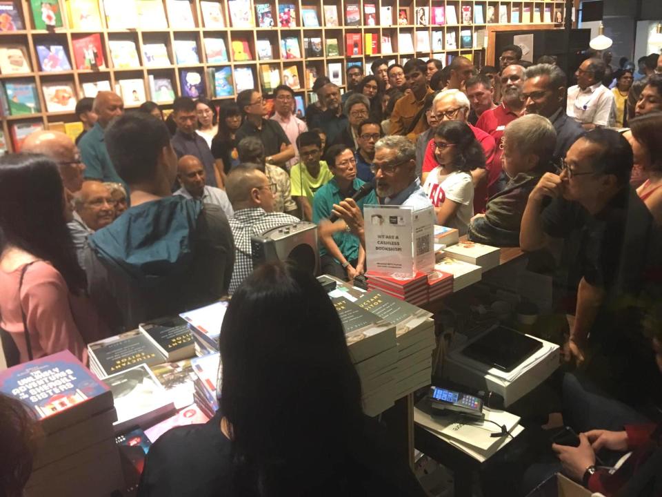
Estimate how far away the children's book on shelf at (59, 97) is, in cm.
399.2
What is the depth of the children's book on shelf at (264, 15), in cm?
378.4
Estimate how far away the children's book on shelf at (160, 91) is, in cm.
433.0
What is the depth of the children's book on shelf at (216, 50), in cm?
402.7
